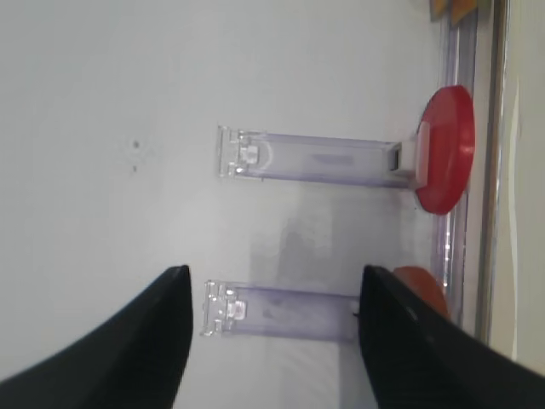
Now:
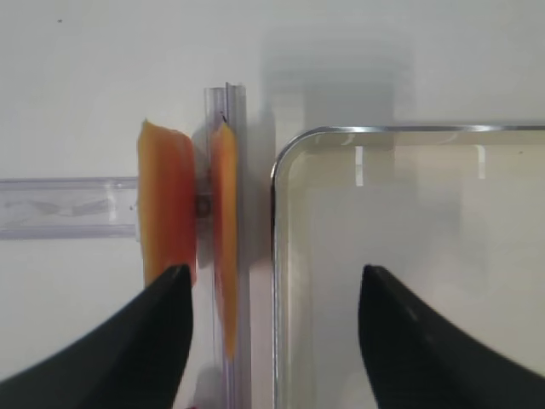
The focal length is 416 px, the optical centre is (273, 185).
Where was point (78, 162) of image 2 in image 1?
out of view
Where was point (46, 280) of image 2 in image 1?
[311, 19]
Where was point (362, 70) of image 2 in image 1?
out of view
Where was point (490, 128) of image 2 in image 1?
out of view
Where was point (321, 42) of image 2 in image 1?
out of view
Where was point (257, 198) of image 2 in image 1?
out of view
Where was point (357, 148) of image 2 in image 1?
out of view
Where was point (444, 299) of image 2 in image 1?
out of view
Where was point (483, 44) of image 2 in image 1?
out of view
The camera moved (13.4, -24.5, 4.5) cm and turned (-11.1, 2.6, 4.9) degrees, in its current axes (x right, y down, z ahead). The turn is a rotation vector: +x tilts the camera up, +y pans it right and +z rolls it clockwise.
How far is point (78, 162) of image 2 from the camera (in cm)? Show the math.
Match in image 1: out of view, so can't triangulate
Depth ≈ 23.7 cm
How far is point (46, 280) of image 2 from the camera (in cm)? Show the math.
Match in image 1: (311, 19)
Lens distortion: small
With the camera's turn undone = (311, 19) rotated by (11.1, -2.6, -4.9) degrees = (276, -85)
Parallax in y = -85 − 280 = -365 px
Pixels from centre = -85 − 185 = -270 px
Depth = (focal length × move down − pixels from centre × move ahead) ÷ parallax = (416 × (-24.5) − (-270) × 4.5) ÷ (-365) = (-10192 − (-1215)) ÷ (-365) = -8977 ÷ (-365) = 24.6 cm
